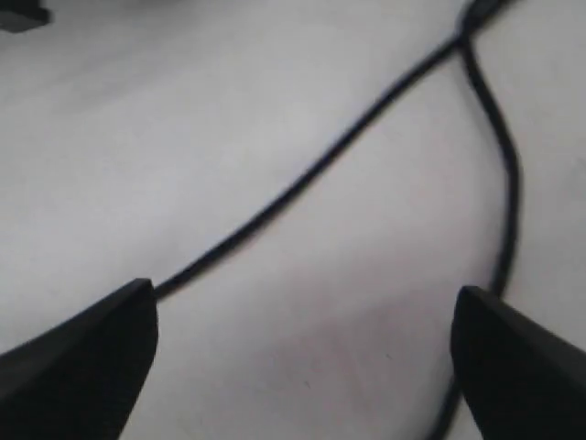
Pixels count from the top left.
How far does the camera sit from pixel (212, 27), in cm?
24.1 cm
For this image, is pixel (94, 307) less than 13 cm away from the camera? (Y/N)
Y
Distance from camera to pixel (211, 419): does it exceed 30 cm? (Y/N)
N
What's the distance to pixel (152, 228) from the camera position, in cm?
23.9 cm
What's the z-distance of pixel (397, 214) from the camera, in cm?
23.5 cm
